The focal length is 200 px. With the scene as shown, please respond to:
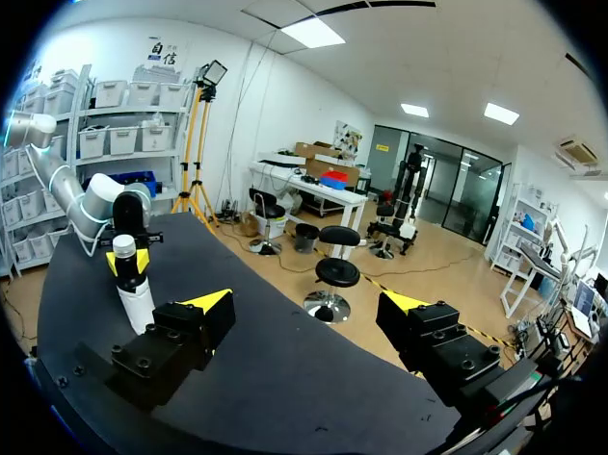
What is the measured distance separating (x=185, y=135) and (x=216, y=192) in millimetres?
1062

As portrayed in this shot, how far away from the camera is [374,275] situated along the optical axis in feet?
6.637

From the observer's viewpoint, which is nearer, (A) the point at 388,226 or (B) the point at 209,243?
(B) the point at 209,243

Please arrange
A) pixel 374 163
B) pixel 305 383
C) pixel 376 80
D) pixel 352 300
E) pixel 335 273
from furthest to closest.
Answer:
pixel 374 163
pixel 376 80
pixel 352 300
pixel 335 273
pixel 305 383

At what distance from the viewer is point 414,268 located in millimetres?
2239

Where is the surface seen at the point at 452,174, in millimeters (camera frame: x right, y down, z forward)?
(3507, -1263, 3752)

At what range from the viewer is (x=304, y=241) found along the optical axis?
215.6cm

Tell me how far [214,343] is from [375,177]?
217.53 inches

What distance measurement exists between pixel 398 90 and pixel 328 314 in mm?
3457

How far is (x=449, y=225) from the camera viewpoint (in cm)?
404.1

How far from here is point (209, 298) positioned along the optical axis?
0.298 ft

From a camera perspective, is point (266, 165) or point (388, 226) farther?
point (388, 226)

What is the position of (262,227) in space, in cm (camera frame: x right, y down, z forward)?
(-47.4, 0.0, 229.2)

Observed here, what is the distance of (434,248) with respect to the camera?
2.909m

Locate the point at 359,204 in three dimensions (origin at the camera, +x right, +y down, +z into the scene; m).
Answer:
(0.533, -0.222, 1.883)

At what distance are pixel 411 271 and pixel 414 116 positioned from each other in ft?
11.594

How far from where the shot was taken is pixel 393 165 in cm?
469.7

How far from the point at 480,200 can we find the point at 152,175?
5925 mm

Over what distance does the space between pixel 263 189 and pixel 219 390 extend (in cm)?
258.6

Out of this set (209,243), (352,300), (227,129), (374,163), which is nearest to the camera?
(209,243)

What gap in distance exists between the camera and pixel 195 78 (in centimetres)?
119.9

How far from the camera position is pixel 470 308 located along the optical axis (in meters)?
1.495
